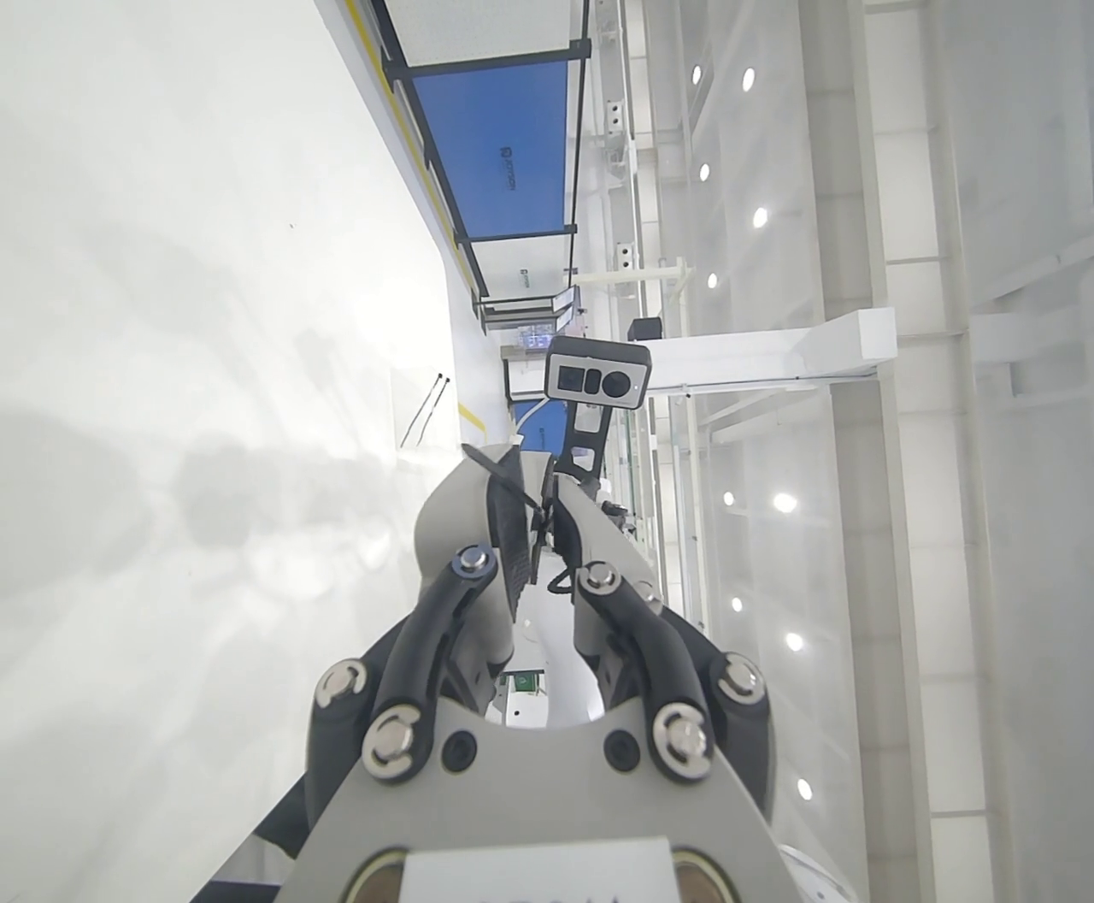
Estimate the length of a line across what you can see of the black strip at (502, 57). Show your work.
Physical span ≈ 95.3 cm
Edges: (389, 77), (591, 43)
Span in the image = √((591 - 389)² + (77 - 43)²) = 205 px
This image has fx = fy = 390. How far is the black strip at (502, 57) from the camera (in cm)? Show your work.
Distance from the camera = focal length × physical span / span in the image = 390 × 95.3 / 205 = 181.3 cm
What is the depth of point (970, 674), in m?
2.212
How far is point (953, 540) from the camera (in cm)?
229.7
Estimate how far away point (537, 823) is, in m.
0.055
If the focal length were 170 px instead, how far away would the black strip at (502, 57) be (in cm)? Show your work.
Distance from the camera = focal length × physical span / span in the image = 170 × 95.3 / 205 = 79.0 cm
